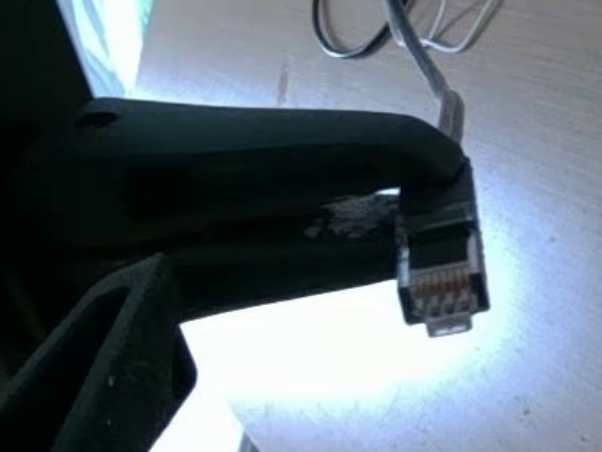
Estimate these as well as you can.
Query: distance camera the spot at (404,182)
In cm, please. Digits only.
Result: 16.7
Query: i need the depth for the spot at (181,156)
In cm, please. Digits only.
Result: 17.4
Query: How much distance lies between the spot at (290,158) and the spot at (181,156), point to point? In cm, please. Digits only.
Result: 2.0
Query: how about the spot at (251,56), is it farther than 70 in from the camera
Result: No
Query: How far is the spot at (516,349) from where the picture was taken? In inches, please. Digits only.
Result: 18.0
